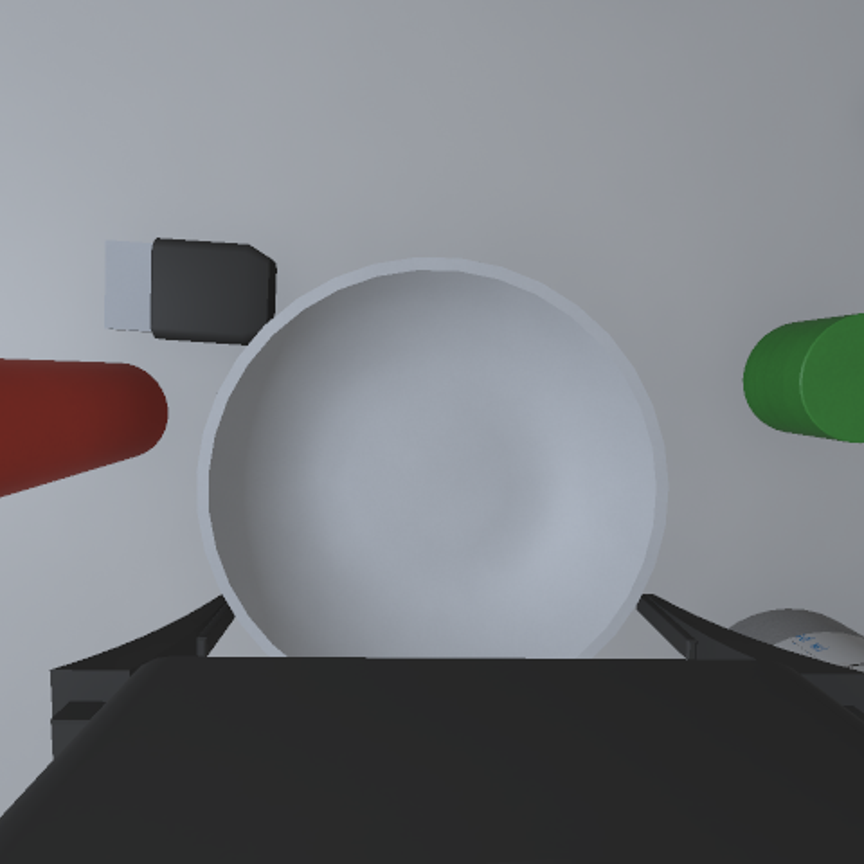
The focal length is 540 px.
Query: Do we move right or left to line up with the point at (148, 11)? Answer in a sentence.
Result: To center on the point at (148, 11), the arm must translate left.
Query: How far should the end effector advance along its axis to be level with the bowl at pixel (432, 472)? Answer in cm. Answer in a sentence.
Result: For the fingertips to be even with the bowl at pixel (432, 472), the arm must advance 0.9 cm.
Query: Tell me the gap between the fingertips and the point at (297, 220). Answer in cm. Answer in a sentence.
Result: From the end effector fingertips to the point at (297, 220) it is 11.3 cm.
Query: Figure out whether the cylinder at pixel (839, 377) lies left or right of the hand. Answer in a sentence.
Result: In this image, the cylinder at pixel (839, 377) sits on the gripper's right.
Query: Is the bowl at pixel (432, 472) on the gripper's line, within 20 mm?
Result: No
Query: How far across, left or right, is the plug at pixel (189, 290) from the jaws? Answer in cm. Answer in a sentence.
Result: I need to move sideways to line up with the plug at pixel (189, 290), and the move is 6.7 cm left.
